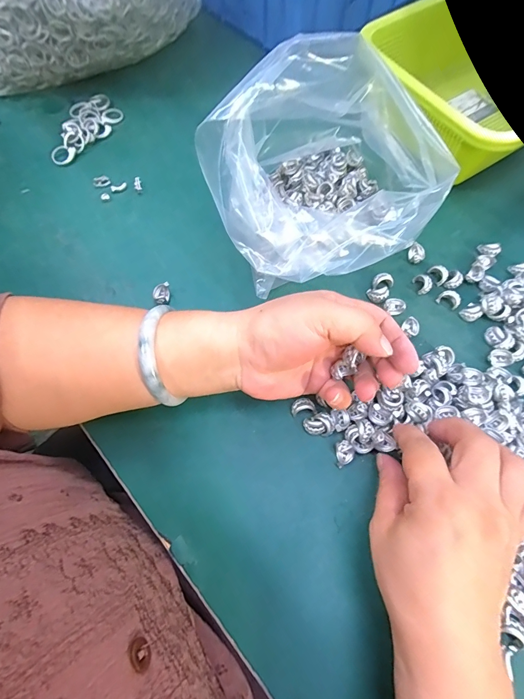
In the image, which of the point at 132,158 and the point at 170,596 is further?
the point at 132,158

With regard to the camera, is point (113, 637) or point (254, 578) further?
point (254, 578)

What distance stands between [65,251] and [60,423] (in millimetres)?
168

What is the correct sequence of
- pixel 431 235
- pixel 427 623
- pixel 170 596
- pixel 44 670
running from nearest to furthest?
pixel 44 670 → pixel 427 623 → pixel 170 596 → pixel 431 235

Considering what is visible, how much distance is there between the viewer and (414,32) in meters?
0.384

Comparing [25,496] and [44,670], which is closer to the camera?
[44,670]

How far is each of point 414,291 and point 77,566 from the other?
317mm

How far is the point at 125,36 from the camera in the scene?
374 mm

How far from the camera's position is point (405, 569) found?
18.5 cm

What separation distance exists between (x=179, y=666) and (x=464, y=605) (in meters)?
0.141

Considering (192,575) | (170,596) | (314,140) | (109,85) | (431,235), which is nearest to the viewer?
(170,596)

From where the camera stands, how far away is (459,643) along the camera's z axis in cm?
17.1

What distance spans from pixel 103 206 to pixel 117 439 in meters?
0.233

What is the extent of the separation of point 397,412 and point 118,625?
0.211 m

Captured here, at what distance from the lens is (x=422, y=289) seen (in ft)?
1.049

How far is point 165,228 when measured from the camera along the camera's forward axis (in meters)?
0.350

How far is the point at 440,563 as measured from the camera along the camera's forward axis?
6.96 inches

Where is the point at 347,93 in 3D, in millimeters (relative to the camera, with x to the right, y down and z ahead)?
(60, -179, 250)

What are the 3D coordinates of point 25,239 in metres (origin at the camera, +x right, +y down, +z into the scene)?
(-0.223, -0.103, 0.337)

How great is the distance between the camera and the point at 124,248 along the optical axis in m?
0.335

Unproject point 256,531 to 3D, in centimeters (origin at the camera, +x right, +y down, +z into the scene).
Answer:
(-0.4, 12.7, 24.9)

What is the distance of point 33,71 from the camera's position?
1.285 feet

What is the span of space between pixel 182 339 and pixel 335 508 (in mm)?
161
